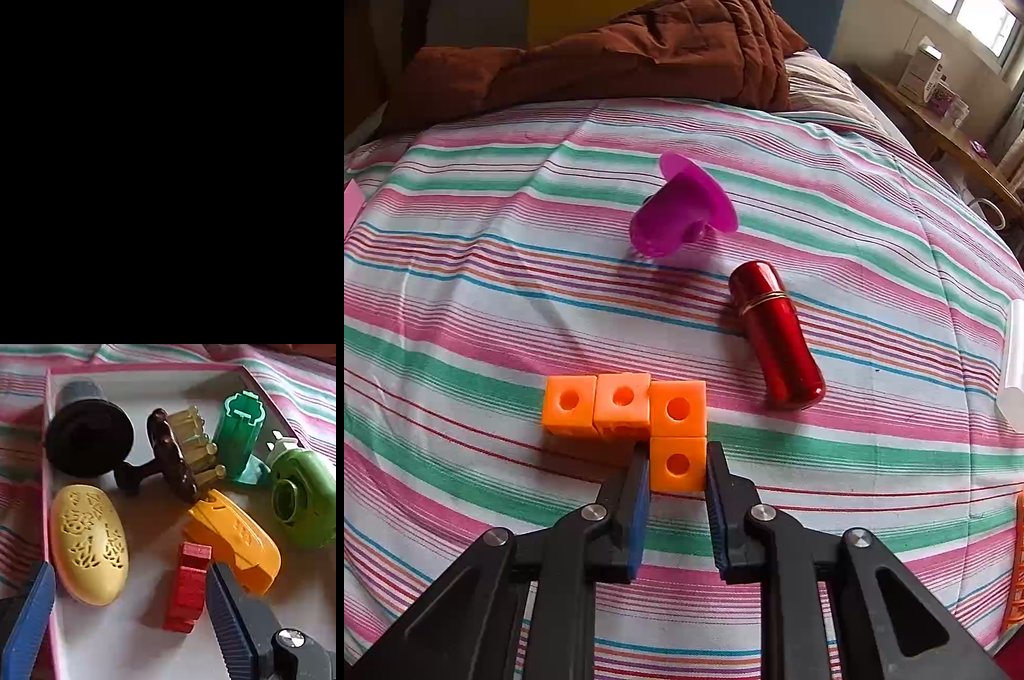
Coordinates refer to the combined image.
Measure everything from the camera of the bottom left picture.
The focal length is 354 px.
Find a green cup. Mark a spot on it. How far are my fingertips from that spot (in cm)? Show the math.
Where the fingertips would meet: at (127, 567), depth ≈ 13.1 cm
Green cup: at (237, 434), depth ≈ 22.6 cm
Forward = object depth - fingertip depth = 22.6 - 13.1 = 9.5 cm
Right of the fingertips ≈ 7.3 cm
Down from the fingertips ≈ -6.2 cm
Total distance = √(forward² + right² + down²) = √(9.5² + 7.3² + (-6.2)²) = 13.5 cm
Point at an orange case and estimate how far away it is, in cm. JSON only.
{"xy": [237, 539], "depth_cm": 19.2}
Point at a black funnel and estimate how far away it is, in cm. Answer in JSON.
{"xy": [88, 434], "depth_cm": 23.0}
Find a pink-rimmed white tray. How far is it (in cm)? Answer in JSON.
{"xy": [332, 592], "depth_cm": 19.6}
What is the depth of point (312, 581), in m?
0.202
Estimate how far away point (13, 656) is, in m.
0.073
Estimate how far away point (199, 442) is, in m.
0.210
